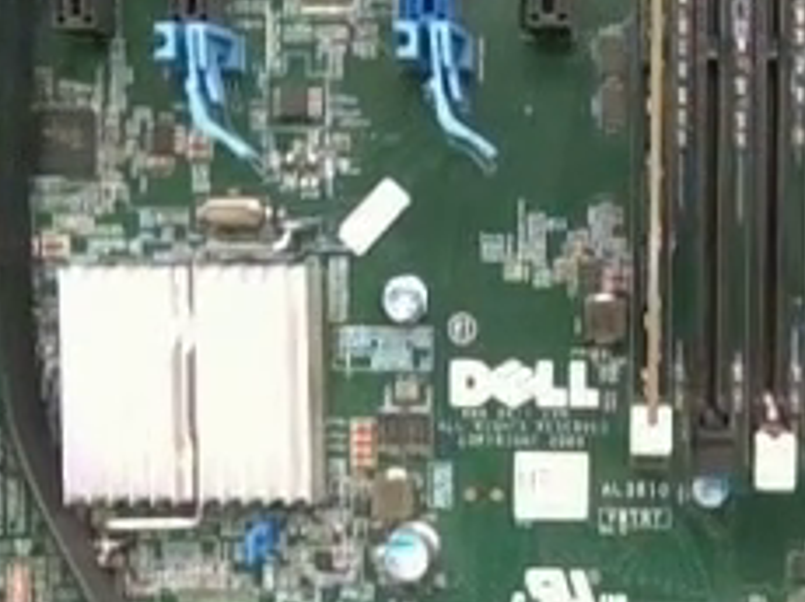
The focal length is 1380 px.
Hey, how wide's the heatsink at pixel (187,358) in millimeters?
I'd put it at 46 mm.

